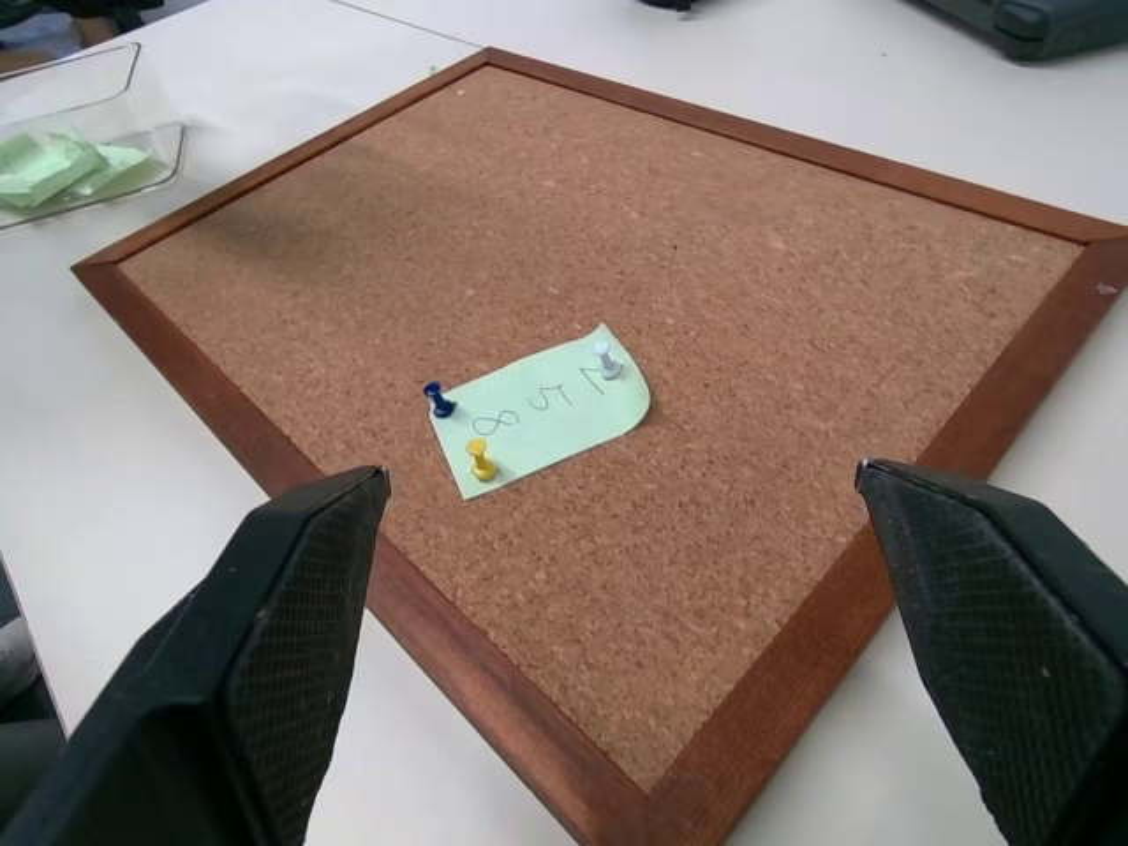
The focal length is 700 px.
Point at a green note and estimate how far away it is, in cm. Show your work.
Position in the image: (547, 409)
Edge pixels: (444, 452), (638, 368)
Size in pixels = √((638 − 444)² + (452 − 368)²) = 211 px
Physical size ≈ 7.5 cm
Depth = focal length × physical size ÷ size in pixels = 700 × 7.5 ÷ 211 = 24.9 cm
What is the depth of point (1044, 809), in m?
0.065
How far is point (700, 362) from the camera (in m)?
0.252
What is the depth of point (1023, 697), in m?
0.068
